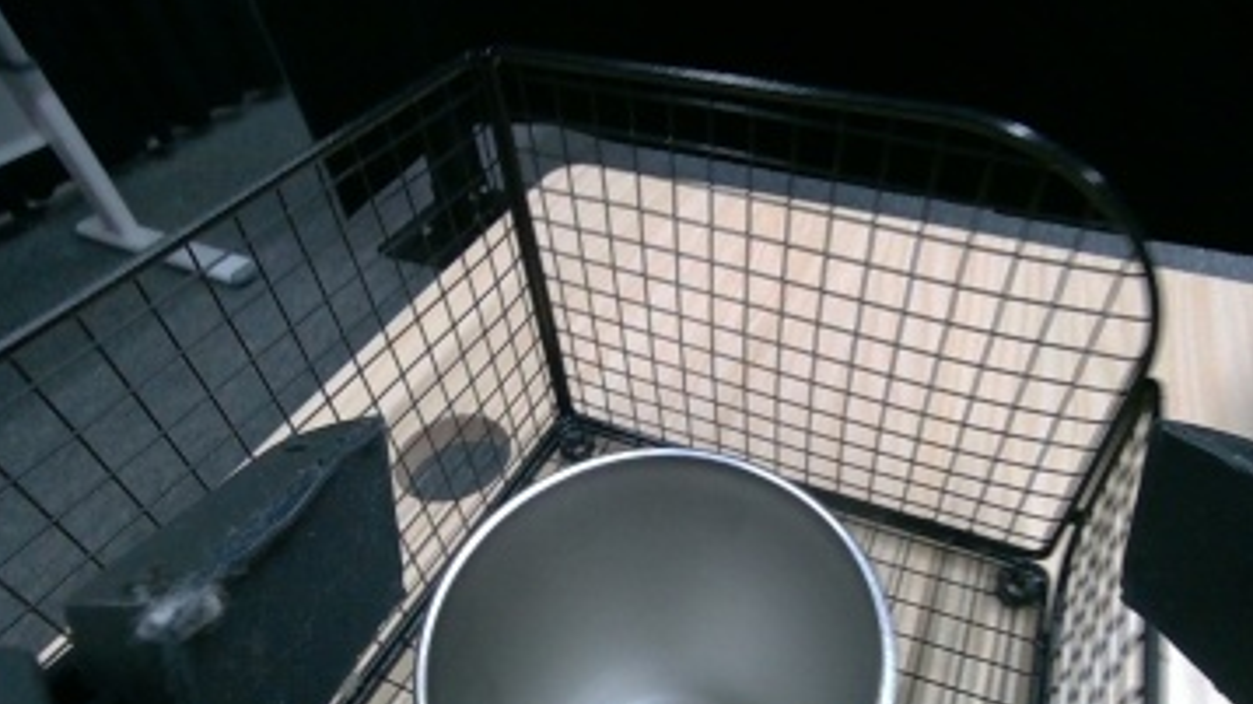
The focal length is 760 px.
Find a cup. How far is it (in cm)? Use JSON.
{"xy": [652, 639], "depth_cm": 20.8}
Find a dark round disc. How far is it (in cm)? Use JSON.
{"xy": [456, 453], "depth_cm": 33.0}
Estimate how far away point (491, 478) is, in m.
0.318
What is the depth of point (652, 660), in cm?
21.5
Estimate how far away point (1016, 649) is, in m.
0.258
